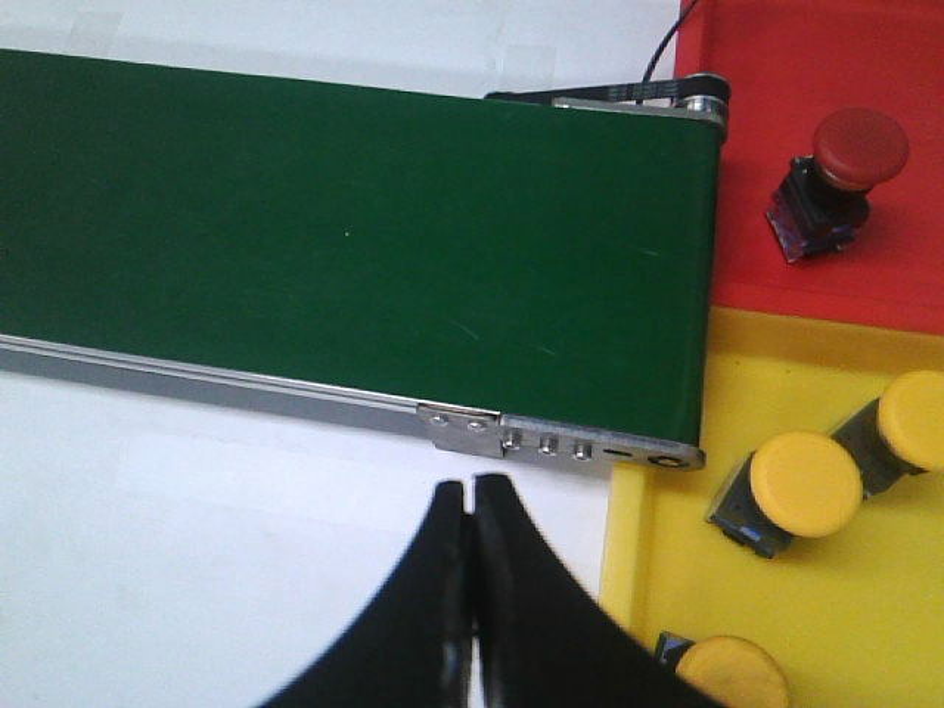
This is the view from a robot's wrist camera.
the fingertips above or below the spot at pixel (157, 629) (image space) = above
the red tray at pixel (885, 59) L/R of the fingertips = right
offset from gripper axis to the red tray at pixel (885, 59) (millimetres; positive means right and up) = [231, 72]
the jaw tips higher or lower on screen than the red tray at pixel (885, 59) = lower
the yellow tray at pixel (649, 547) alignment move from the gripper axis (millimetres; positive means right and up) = [77, -130]
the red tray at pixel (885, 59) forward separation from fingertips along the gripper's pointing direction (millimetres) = 346
